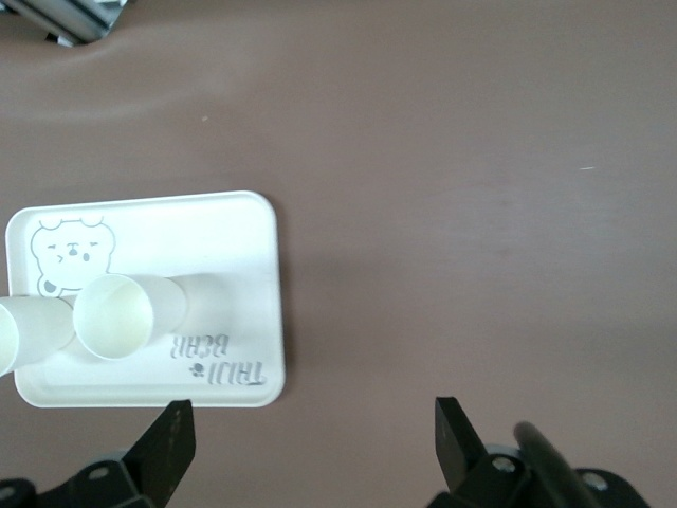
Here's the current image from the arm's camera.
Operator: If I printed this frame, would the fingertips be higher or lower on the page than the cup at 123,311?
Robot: Lower
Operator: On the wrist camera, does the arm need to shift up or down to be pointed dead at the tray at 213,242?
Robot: Up
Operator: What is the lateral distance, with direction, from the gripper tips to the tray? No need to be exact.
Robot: Left: 12 centimetres
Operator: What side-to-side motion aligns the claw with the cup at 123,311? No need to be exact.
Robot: Left: 21 centimetres
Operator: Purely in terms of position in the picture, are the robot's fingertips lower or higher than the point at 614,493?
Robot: Higher
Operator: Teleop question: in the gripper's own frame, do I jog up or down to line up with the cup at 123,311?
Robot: Down
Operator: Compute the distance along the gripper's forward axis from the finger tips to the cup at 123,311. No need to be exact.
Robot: Approx. 25 centimetres
